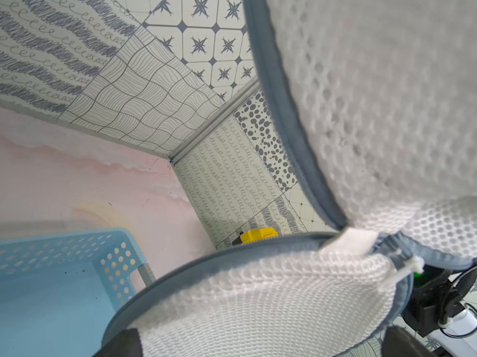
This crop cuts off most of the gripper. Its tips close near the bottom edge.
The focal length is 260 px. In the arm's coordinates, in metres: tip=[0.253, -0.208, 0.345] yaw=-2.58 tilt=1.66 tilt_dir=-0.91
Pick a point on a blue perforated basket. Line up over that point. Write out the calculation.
Blue perforated basket: pixel (6, 309)
Spot straight below the gripper: below the image
Error right in the image ≈ -0.099 m
Error up in the image ≈ 0.176 m
Image right, in the arm's axes = (cos(yaw), sin(yaw)) = (cos(-2.58), sin(-2.58)) = (-0.846, -0.533)
Image up, in the arm's axes = (-sin(yaw), cos(yaw)) = (0.533, -0.846)
Move = error right * image right + error up * image up = -0.099 * (-0.846, -0.533) + 0.176 * (0.533, -0.846) = (0.178, -0.096) m
Goal = tip + move = (0.253, -0.208) + (0.178, -0.096) = (0.431, -0.304) m
Distance to move = sqrt(0.178^2 + (-0.096)^2) = 0.202 m
Lined up before moving (within 0.02 m)? 0.202 >= 0.02, so no
